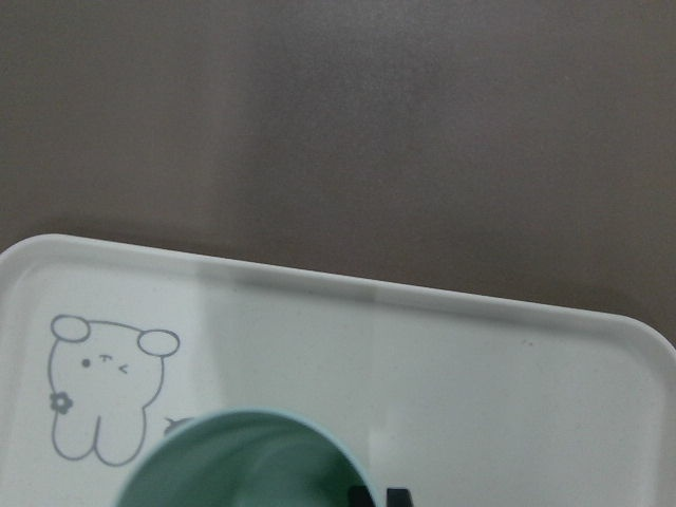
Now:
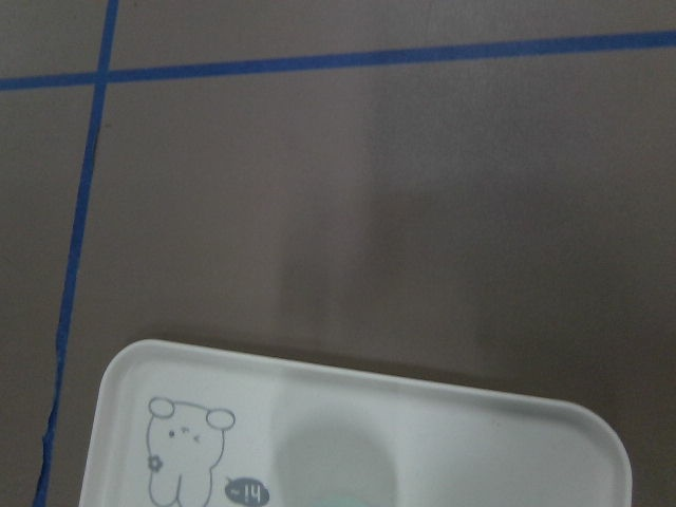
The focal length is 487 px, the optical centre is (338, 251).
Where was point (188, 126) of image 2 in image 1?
out of view
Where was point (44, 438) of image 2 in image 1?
out of view
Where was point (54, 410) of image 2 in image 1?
out of view
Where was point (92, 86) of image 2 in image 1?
out of view
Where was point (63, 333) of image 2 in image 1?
out of view
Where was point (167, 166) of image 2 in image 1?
out of view
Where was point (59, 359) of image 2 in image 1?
out of view
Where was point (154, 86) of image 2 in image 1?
out of view
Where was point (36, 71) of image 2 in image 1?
out of view
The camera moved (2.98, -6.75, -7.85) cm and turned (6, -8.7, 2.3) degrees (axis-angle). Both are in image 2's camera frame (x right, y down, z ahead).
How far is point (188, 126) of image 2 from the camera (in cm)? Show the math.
In image 1: out of view, so can't triangulate
Depth ≈ 35.3 cm
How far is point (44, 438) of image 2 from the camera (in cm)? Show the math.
In image 1: out of view, so can't triangulate
Depth ≈ 33.6 cm
